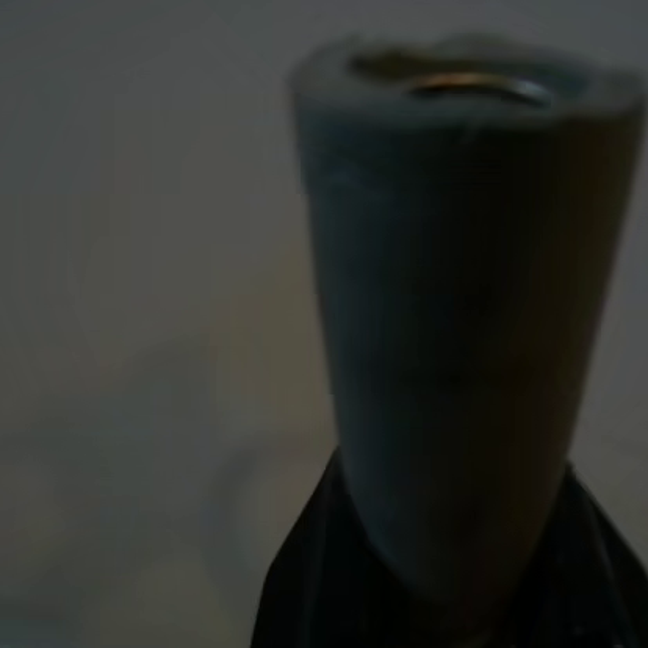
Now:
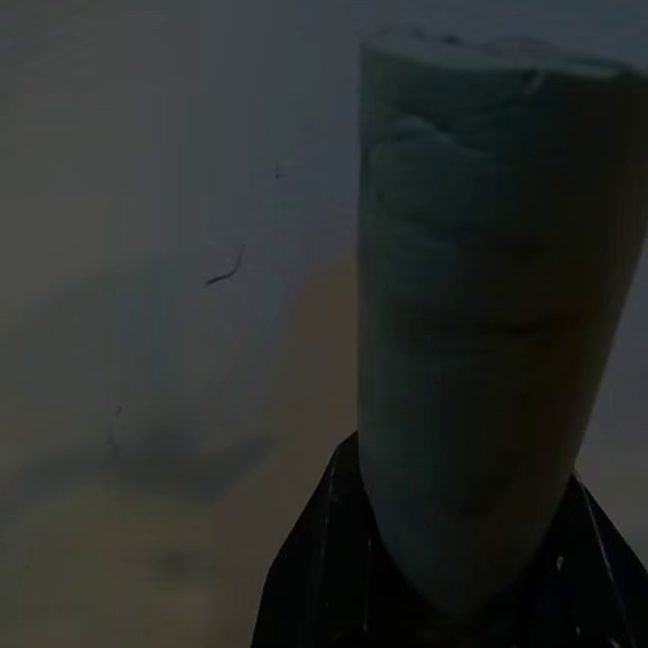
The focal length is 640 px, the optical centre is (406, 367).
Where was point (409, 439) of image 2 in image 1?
on the gripper
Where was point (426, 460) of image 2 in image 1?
on the gripper
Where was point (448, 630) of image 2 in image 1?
on the gripper
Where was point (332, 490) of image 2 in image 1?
on the gripper
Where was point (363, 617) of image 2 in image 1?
on the gripper
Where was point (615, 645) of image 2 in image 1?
on the gripper
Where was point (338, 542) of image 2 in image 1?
on the gripper
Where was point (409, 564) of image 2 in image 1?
on the gripper
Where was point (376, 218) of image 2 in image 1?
on the gripper
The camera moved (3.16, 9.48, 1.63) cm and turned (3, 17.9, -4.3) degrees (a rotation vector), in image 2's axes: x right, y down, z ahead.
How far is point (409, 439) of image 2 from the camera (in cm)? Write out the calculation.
In image 1: it moves with the camera, so can't triangulate
Depth by eye ≈ 6.4 cm
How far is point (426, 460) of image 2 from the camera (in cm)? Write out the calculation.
In image 1: it moves with the camera, so can't triangulate
Depth by eye ≈ 6.4 cm
